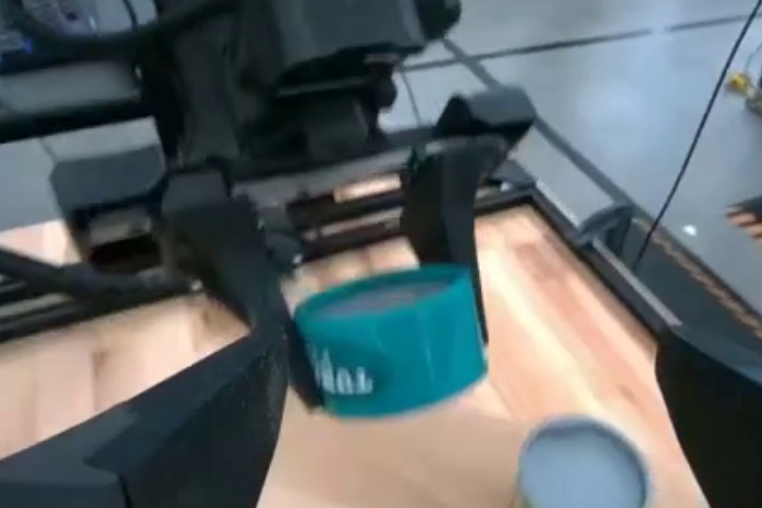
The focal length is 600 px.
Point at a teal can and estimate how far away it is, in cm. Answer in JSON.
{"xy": [389, 330], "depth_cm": 19.1}
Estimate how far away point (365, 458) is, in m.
0.355
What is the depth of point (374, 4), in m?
0.186
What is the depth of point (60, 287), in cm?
57.4
